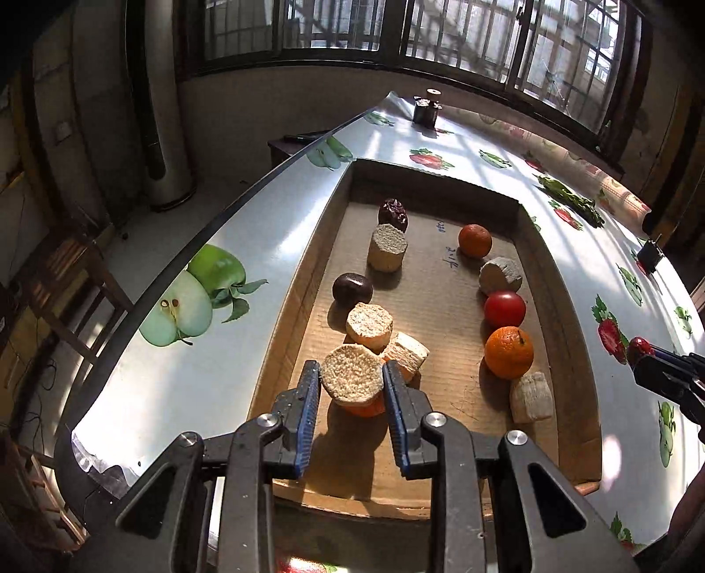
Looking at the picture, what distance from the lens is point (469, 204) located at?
263 mm

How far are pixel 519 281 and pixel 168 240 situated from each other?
1.589m

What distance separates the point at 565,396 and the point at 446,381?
0.322ft

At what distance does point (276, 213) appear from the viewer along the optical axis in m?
0.223

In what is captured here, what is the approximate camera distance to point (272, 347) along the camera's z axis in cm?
12.3

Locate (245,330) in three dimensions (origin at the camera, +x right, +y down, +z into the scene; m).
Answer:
(-0.068, 0.021, 0.163)

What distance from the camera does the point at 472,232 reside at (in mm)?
212

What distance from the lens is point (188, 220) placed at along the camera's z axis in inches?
53.10

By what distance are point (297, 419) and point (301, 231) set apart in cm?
17.6

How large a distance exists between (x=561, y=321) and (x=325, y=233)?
20.1 cm

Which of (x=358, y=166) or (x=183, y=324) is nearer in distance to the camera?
(x=183, y=324)

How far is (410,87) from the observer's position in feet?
3.008

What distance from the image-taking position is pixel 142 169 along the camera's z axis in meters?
1.165

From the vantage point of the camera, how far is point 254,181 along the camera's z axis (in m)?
1.543

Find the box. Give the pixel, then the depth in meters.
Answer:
(569, 308), 0.162 meters

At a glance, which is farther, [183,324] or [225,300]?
[225,300]

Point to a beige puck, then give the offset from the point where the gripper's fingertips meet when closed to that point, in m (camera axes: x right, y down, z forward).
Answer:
(351, 379), offset (0.001, -0.001, -0.024)

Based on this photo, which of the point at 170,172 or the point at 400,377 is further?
the point at 170,172

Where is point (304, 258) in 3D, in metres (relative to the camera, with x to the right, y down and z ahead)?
(-0.028, -0.023, 0.161)
